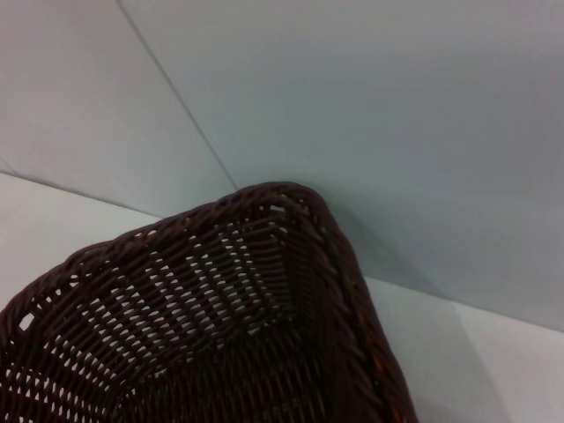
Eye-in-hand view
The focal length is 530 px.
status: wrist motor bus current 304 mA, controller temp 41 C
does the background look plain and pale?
yes, plain and pale

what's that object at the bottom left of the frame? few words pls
a dark woven basket

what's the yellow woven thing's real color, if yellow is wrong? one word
brown

depth of pixel (x=288, y=33)
(in centimeters) Leave out the unit.
22.9

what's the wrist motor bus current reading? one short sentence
The wrist motor bus current is 304 mA.

